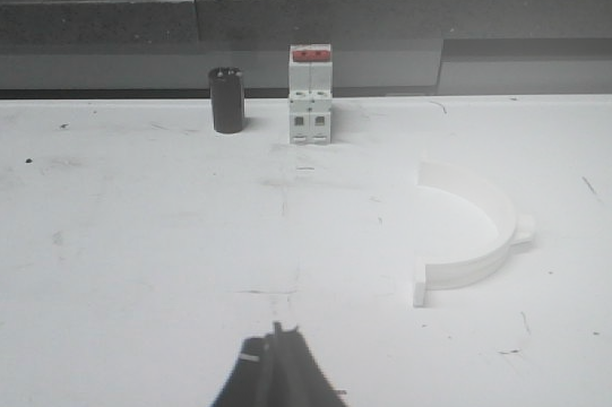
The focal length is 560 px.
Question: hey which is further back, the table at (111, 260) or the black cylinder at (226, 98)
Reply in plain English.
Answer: Looks like the black cylinder.

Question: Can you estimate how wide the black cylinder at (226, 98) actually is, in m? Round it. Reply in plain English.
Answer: 0.03 metres or so.

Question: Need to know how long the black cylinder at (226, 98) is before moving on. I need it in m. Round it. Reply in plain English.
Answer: I'd put the black cylinder at (226, 98) at 0.06 metres.

